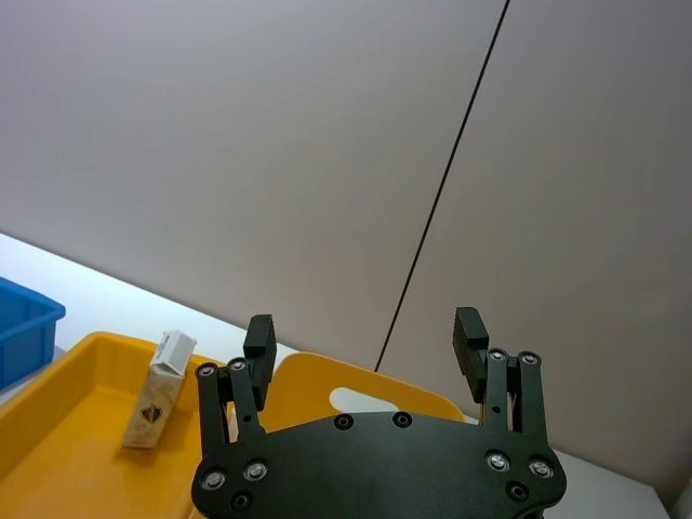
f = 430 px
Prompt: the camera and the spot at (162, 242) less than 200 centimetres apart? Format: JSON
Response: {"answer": true}

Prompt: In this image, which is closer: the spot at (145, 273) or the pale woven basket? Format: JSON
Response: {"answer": null}

